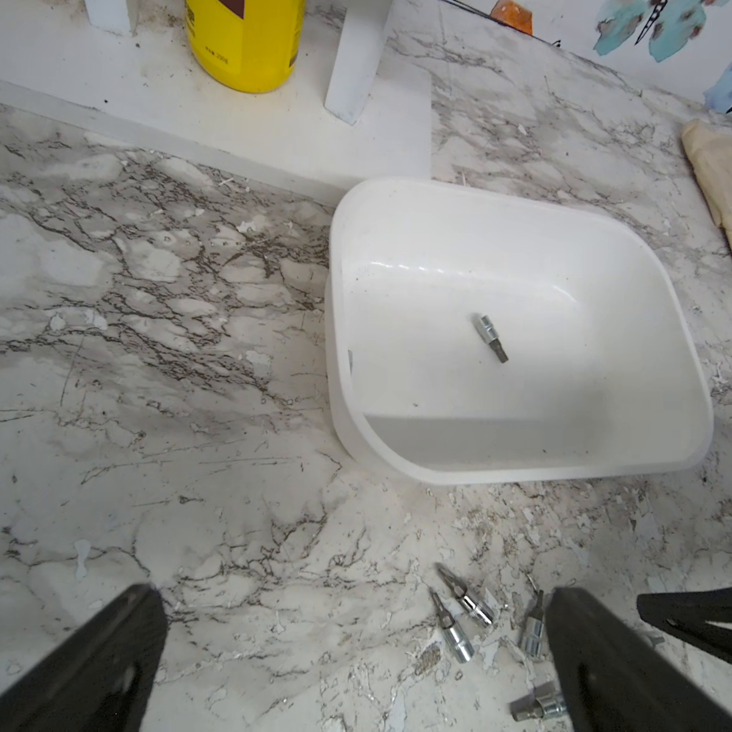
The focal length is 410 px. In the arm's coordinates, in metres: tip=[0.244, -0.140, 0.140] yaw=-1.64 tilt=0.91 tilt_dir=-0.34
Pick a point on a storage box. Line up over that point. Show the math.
Storage box: at (554, 391)
Where the gripper would land: (271, 579)
Error right in the image ~ 0.197 m
Error up in the image ~ 0.114 m
Image right, in the arm's axes = (cos(yaw), sin(yaw)) = (cos(-1.64), sin(-1.64)) = (-0.069, -0.998)
Image up, in the arm's axes = (-sin(yaw), cos(yaw)) = (0.998, -0.069)
Move = error right * image right + error up * image up = 0.197 * (-0.069, -0.998) + 0.114 * (0.998, -0.069) = (0.100, -0.204) m
Goal = tip + move = (0.244, -0.140) + (0.100, -0.204) = (0.344, -0.344) m
Distance to move = sqrt(0.100**2 + (-0.204)**2) = 0.227 m
Lined up to begin with (within 0.02 m)? 0.227 >= 0.02, so no
